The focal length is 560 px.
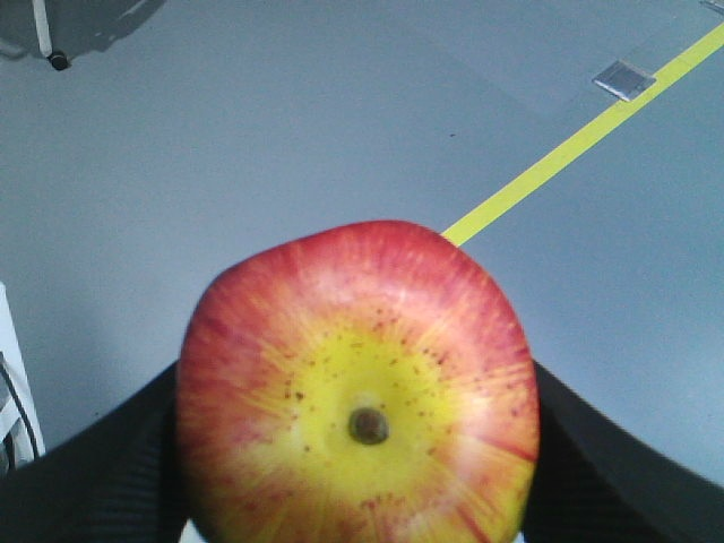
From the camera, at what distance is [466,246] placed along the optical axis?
1304mm

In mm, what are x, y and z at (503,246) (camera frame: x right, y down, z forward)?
(333, -13, 1305)

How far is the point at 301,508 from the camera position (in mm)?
85

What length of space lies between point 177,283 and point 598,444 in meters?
1.366

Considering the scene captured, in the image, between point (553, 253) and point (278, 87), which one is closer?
point (553, 253)

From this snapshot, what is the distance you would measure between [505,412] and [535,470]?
0.047ft

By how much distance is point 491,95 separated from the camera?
155.5 centimetres

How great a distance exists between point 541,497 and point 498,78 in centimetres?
162.0

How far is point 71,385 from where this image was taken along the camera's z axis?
1251 millimetres

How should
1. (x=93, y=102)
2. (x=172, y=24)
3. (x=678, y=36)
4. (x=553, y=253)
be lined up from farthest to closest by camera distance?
1. (x=172, y=24)
2. (x=93, y=102)
3. (x=678, y=36)
4. (x=553, y=253)

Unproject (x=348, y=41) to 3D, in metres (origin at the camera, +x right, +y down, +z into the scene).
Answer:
(-0.039, -0.660, 1.757)

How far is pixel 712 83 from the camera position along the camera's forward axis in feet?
4.842

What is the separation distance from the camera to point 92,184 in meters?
1.560

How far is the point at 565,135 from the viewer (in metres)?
1.448

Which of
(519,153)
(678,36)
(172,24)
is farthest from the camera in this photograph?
(172,24)

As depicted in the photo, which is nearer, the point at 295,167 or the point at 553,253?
the point at 553,253

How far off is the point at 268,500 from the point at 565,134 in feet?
4.946

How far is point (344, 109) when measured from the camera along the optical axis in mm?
1602

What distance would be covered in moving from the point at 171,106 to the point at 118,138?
7.12 inches

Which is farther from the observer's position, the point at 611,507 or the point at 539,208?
the point at 539,208

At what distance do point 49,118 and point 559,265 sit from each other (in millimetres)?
1543

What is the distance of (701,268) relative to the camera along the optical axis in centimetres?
121.0

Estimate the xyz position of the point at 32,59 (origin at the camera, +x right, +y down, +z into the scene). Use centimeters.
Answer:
(-110.3, -64.5, 188.4)
